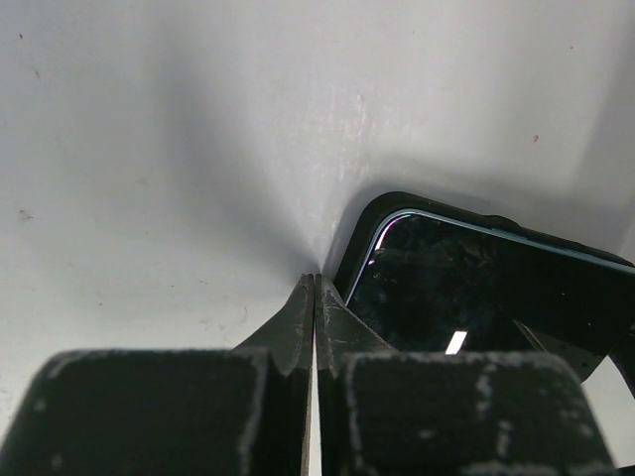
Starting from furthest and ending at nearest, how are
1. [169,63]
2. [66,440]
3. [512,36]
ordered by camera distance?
1. [512,36]
2. [169,63]
3. [66,440]

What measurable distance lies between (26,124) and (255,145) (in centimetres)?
6.4

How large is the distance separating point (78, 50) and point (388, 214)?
0.103m

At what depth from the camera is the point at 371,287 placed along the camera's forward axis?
145 mm

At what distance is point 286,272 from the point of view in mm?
146

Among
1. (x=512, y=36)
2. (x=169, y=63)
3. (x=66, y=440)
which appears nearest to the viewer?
(x=66, y=440)

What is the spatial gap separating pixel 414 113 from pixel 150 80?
3.33 inches

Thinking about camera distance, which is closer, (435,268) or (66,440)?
(66,440)

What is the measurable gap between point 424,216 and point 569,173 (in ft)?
0.247

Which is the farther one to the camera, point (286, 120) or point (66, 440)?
point (286, 120)

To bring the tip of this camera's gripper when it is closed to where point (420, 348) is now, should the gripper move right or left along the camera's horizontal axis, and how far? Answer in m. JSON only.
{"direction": "right", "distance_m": 0.046}

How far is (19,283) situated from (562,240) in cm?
21.0

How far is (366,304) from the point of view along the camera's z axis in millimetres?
148

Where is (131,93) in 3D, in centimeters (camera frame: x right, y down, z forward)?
(-5.4, -4.0, 11.0)

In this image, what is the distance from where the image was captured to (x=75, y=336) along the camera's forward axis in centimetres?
13.6

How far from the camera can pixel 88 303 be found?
0.132 meters

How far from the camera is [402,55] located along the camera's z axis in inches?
4.90

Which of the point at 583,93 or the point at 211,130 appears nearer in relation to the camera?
the point at 211,130

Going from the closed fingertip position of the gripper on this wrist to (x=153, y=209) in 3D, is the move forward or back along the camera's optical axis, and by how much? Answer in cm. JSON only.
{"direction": "back", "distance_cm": 2.5}

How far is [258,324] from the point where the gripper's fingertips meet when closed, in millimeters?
29

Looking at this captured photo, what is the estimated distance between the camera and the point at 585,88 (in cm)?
14.7

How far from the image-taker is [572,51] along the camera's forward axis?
13.9cm

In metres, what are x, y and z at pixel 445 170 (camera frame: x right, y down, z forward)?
(0.048, -0.024, 0.146)

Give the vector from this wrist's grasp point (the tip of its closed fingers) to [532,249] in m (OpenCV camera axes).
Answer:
(0.088, -0.011, 0.006)

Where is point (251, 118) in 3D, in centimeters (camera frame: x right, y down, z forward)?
(-2.1, -3.6, 12.1)

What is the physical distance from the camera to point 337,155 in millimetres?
133
